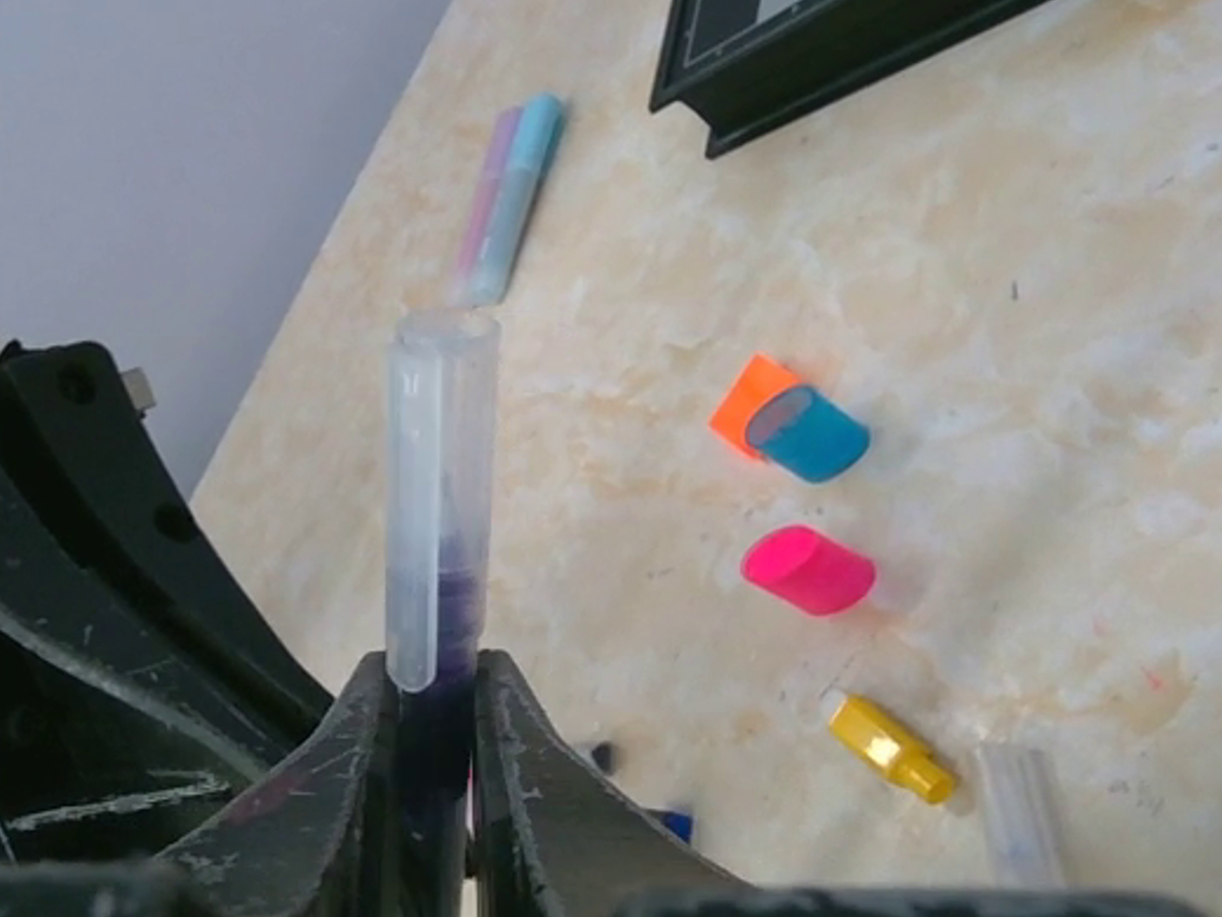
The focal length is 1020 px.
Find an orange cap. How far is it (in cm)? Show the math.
Pixel: (767, 377)
Endpoints: (731, 443), (780, 365)
Apparent size = √((780 - 731)² + (443 - 365)²) = 92 px
Actual size ≈ 3.0 cm
Depth = focal length × actual size / apparent size = 1020 × 3.0 / 92 = 33.3 cm
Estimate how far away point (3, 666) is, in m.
0.175
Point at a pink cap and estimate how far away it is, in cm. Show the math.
Pixel: (814, 572)
Endpoints: (754, 543), (864, 598)
Apparent size = √((864 - 754)² + (598 - 543)²) = 123 px
Actual size ≈ 3.7 cm
Depth = focal length × actual size / apparent size = 1020 × 3.7 / 123 = 30.7 cm
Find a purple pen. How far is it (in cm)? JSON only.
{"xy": [511, 118], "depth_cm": 56.1}
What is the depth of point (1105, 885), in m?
0.225
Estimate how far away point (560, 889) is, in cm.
6.7
